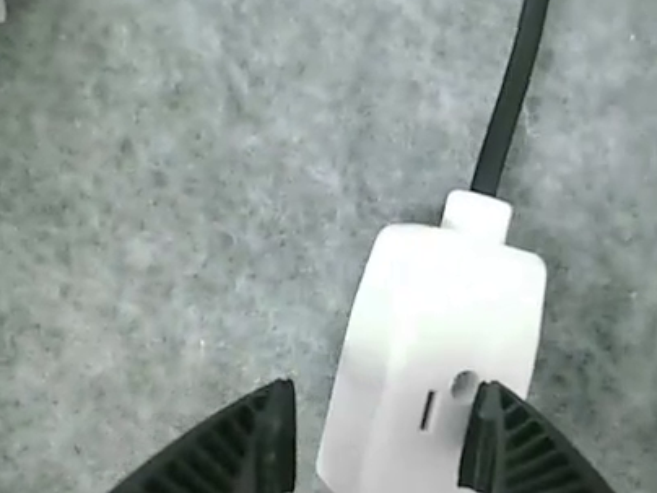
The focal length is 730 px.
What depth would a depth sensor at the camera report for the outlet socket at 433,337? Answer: About 12.4 cm
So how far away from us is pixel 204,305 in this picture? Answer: About 14.4 cm
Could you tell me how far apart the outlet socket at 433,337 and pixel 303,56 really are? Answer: About 5.9 cm
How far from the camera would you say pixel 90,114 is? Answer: About 14.5 cm
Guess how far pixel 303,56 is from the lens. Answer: About 14.2 cm
